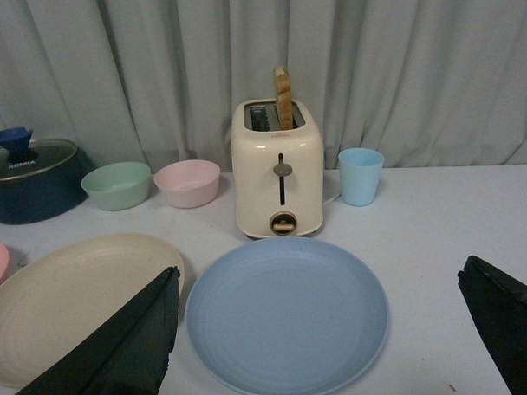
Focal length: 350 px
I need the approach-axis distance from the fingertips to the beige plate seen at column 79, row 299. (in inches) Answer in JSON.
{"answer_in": 8.9}
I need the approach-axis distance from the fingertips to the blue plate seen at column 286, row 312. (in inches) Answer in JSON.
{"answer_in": 8.0}
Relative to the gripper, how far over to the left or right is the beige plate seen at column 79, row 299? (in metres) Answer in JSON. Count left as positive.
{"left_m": 0.257}
